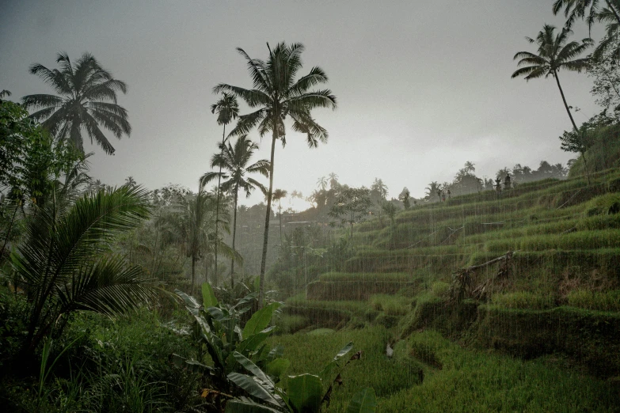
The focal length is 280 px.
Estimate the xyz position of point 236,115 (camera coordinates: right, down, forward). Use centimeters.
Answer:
(-396, -492, 1502)

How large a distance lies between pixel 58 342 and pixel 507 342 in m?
8.74

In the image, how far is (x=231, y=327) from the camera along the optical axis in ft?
17.2

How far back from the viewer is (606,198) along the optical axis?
11.4 meters

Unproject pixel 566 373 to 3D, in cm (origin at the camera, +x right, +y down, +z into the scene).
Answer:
(488, 317, 532)

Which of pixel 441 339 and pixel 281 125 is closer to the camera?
pixel 441 339

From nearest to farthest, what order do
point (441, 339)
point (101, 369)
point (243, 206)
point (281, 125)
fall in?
point (101, 369)
point (441, 339)
point (281, 125)
point (243, 206)

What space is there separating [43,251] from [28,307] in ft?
3.59

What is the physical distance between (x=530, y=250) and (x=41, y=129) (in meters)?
13.3

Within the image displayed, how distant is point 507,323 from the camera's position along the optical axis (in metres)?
6.77

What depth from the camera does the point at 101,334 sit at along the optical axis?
456cm

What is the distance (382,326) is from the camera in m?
11.7

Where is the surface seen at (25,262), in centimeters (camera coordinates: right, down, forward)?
(-406, 80, 399)

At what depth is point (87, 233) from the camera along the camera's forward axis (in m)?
3.77

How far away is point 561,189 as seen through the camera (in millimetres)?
19969

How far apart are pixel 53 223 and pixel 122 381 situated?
236 cm

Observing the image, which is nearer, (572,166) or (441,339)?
(441,339)

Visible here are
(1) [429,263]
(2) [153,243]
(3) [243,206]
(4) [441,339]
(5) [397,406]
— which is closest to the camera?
(5) [397,406]

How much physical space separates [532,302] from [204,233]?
15154mm

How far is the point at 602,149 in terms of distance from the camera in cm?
2256

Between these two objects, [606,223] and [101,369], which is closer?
[101,369]

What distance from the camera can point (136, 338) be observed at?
514cm

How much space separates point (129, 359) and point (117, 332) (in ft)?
2.19
